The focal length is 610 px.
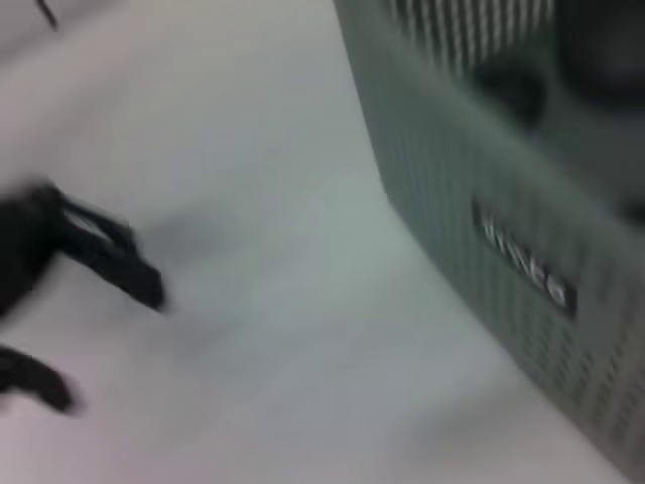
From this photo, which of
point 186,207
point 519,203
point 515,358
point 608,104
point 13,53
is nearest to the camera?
point 519,203

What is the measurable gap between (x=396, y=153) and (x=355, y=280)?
0.106 m

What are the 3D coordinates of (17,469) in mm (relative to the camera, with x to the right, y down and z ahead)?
(-186, 135, 368)

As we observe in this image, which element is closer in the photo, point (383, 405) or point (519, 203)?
point (519, 203)

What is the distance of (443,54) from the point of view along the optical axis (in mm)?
389

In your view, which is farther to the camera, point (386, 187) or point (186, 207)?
point (186, 207)

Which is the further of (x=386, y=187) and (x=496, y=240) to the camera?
(x=386, y=187)

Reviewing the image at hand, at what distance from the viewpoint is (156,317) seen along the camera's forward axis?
40.2 centimetres

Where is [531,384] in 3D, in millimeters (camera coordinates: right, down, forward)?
(105, 73, 317)

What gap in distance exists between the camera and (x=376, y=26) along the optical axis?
0.232 m

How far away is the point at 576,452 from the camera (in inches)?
11.63

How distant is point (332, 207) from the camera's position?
0.414 m

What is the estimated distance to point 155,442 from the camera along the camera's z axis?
35.5cm

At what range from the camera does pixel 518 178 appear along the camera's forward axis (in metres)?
0.186

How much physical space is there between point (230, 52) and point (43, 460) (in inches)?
13.74

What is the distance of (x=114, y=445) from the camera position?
14.20 inches

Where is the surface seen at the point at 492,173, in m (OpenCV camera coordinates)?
(0.056, -0.024, 0.209)

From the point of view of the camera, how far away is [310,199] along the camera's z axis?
0.423 metres

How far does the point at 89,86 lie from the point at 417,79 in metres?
0.433

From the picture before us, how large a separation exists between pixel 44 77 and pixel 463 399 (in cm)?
49.3

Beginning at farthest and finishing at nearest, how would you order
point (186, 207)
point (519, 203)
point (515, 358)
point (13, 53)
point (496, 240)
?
point (13, 53), point (186, 207), point (515, 358), point (496, 240), point (519, 203)

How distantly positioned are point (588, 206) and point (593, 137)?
0.231 meters

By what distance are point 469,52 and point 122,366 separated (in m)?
0.299
